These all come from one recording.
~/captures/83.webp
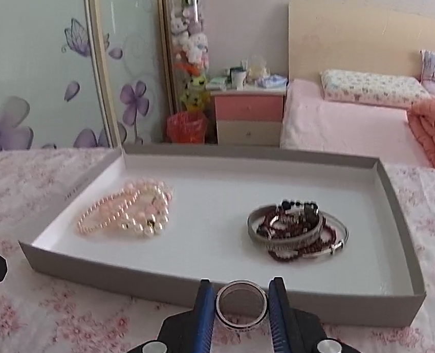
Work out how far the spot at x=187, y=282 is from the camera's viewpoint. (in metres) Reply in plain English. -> 0.20 meters from the camera.
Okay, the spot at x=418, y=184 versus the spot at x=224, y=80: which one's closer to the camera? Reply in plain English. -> I'd say the spot at x=418, y=184.
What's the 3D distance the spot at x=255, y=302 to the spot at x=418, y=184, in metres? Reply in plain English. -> Somewhere around 0.31 meters.
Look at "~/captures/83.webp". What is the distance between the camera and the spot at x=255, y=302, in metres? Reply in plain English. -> Looks like 0.14 meters.
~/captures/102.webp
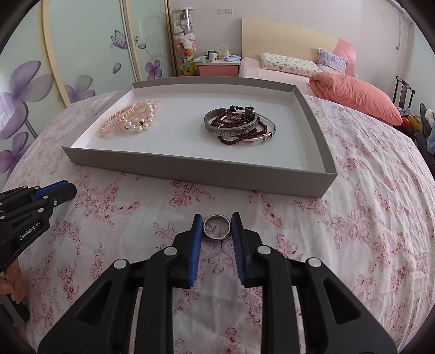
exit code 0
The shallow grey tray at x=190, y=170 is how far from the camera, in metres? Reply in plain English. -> About 0.14 meters from the camera.
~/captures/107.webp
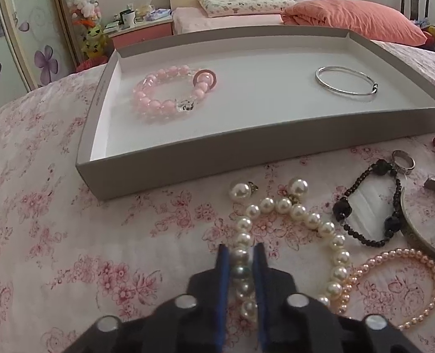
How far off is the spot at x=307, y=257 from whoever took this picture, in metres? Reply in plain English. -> 0.12 meters.
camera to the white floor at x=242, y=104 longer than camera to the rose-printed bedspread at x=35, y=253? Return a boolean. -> true
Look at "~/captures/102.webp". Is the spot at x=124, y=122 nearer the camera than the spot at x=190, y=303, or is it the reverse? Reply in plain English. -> The spot at x=190, y=303 is closer.
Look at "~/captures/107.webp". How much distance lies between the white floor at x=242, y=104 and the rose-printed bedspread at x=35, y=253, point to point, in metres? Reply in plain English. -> Close to 0.20 meters.
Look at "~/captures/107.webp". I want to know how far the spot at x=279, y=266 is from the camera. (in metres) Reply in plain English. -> Approximately 0.12 meters.
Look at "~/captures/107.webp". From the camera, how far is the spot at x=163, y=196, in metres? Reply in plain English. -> 0.16 meters.
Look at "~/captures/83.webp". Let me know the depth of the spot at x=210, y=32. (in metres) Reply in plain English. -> Roughly 2.14 meters.
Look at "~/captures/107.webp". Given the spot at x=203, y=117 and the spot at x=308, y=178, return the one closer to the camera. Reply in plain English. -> The spot at x=308, y=178, it seems.
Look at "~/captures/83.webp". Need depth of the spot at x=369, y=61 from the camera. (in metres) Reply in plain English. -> 1.87 meters or so.
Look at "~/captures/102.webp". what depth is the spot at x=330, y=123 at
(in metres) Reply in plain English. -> Depth: 0.23 meters.
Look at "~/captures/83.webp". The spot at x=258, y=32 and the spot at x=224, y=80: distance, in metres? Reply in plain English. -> My estimate is 0.44 meters.
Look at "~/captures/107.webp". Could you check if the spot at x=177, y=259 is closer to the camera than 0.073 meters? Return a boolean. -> false
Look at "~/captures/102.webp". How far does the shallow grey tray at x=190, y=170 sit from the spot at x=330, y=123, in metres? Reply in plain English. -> About 0.25 meters.
